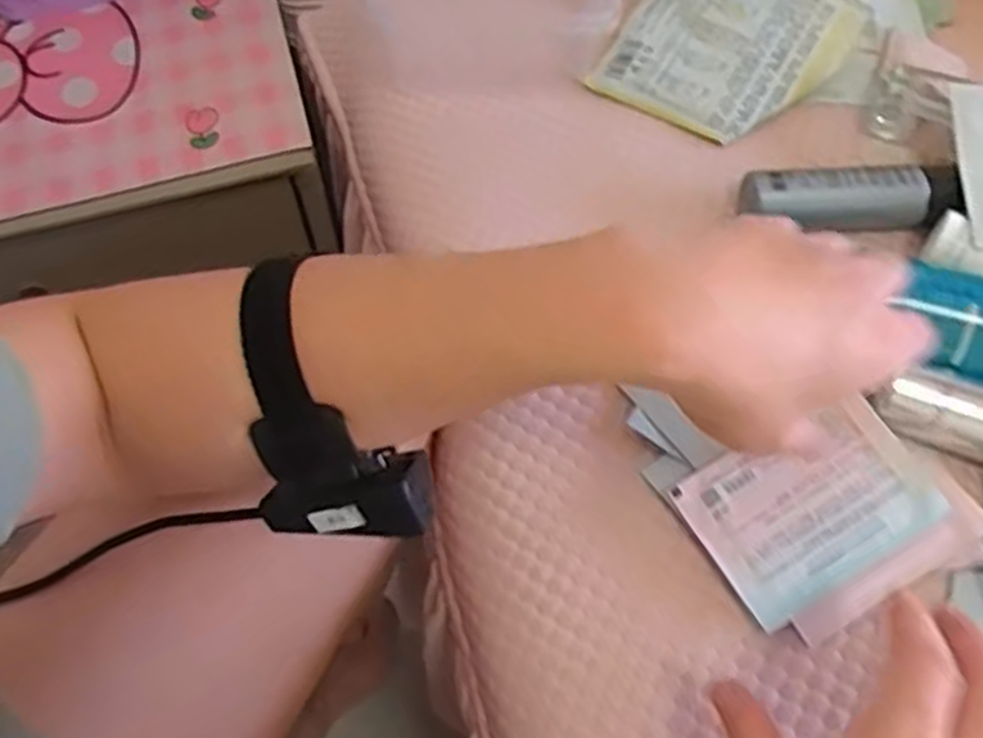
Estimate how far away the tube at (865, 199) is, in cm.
53.2
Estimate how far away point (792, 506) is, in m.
0.439
